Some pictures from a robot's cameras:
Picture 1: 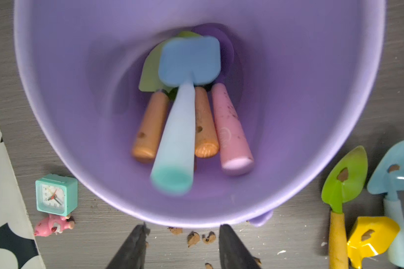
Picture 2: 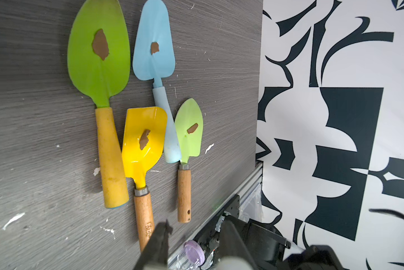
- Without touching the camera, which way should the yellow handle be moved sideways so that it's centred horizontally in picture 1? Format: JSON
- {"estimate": "left"}
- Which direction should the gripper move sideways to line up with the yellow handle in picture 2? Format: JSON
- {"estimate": "left"}
